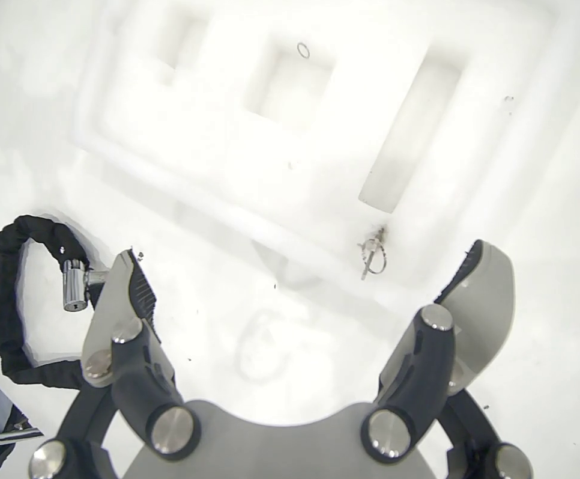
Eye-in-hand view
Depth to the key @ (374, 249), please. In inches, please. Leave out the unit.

6.9

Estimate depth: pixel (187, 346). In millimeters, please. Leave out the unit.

267

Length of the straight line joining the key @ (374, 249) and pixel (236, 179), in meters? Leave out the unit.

0.104

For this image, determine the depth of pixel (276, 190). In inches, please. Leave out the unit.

7.6

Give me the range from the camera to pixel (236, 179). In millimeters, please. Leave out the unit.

200

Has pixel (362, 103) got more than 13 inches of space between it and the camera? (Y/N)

N

